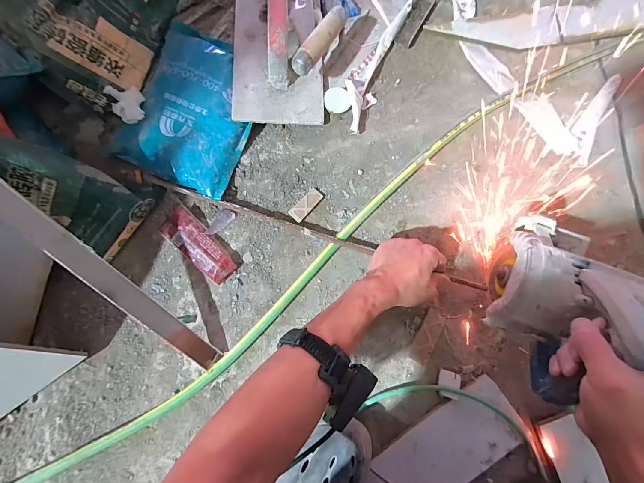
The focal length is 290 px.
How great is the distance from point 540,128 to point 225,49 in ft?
1.73

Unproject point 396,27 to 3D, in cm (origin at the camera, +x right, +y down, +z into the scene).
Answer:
(13.2, -37.9, 51.3)

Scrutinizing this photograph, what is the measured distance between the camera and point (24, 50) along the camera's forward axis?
1.259ft

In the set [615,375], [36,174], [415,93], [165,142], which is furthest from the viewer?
[415,93]

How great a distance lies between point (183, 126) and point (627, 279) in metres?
0.61

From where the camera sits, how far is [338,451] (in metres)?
0.38

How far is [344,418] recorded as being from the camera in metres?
0.31

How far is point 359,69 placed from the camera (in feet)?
1.65

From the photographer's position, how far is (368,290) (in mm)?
354

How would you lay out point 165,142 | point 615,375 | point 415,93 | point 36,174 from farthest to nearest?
1. point 415,93
2. point 165,142
3. point 36,174
4. point 615,375

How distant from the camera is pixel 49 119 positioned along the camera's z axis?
18.50 inches

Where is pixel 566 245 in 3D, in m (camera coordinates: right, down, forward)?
(0.342, 0.005, 0.405)

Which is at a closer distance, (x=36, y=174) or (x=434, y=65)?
(x=36, y=174)

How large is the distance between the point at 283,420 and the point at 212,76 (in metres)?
0.48

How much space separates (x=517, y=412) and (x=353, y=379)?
0.966 feet

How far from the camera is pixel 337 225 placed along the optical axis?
468 millimetres

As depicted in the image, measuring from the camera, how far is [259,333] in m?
0.44

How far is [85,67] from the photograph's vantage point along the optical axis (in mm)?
427

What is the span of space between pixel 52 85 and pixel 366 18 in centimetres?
50.8

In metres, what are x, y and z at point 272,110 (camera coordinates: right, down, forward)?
(-0.079, -0.211, 0.466)

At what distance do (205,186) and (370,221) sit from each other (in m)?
0.26

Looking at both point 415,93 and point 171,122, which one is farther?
point 415,93
